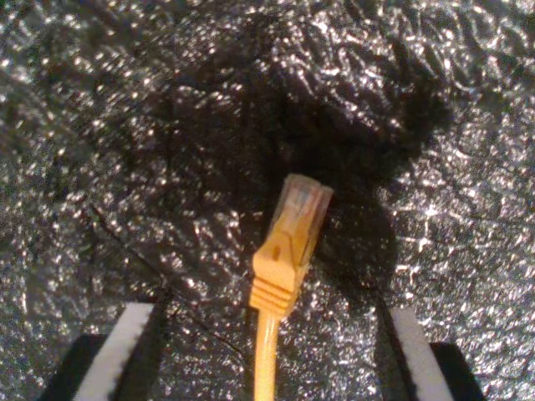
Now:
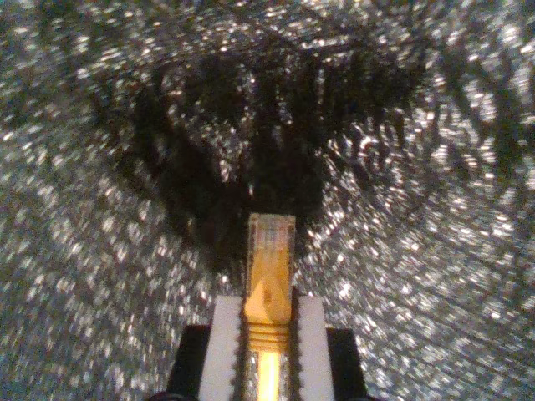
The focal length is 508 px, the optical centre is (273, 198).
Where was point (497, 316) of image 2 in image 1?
out of view
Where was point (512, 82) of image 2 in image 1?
out of view
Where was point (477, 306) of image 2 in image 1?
out of view
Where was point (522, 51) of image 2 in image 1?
out of view
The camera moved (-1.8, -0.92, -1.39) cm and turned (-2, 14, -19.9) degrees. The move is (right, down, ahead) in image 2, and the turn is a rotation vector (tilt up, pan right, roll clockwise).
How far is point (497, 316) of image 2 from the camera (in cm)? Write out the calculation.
Match in image 1: out of view, so can't triangulate
Depth ≈ 17.8 cm
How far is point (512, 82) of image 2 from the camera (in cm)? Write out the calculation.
Match in image 1: out of view, so can't triangulate
Depth ≈ 13.8 cm
